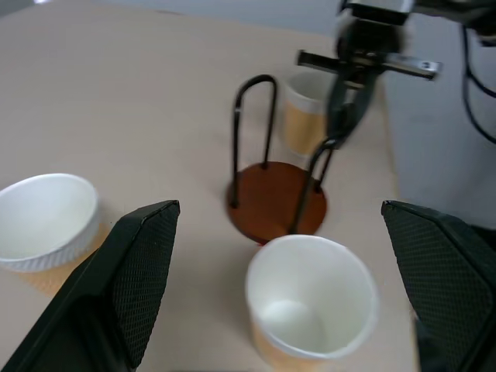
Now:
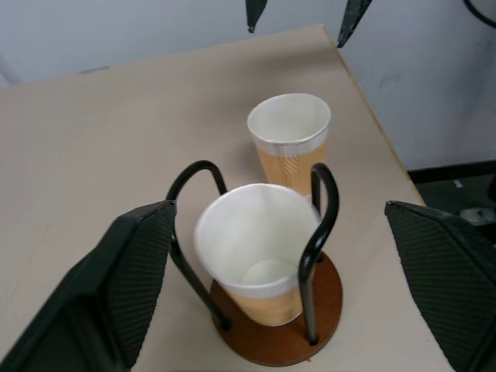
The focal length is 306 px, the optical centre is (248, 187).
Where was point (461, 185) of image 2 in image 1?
hidden
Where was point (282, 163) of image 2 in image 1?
[306, 119]
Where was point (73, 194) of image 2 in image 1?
[134, 95]
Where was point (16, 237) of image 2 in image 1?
[81, 108]
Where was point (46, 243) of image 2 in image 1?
[103, 119]
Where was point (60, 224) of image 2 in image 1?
[118, 111]
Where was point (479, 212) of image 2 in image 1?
hidden
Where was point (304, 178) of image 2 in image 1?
[318, 139]
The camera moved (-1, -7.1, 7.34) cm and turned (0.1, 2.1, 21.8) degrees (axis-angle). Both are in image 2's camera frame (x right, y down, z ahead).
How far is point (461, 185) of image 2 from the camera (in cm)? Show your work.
Same point in image 1: hidden, so can't triangulate
Estimated depth ≈ 105.0 cm
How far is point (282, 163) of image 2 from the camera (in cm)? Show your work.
Same point in image 1: (306, 119)
Lens distortion: small
Corrected for the turn = (306, 119) rotated by (-0.1, -2.1, -21.8) degrees = (266, 105)
Shift in y = 105 - 163 = -58 px
Pixels from centre = 105 - 187 = -82 px
Depth = (focal length × move down - pixels from centre × move ahead) / shift = (306 × (-7.1) - (-82) × 7.34) / (-58) = (-2172.6 - (-601.88)) / (-58) = -1570.72 / (-58) = 27.1 cm
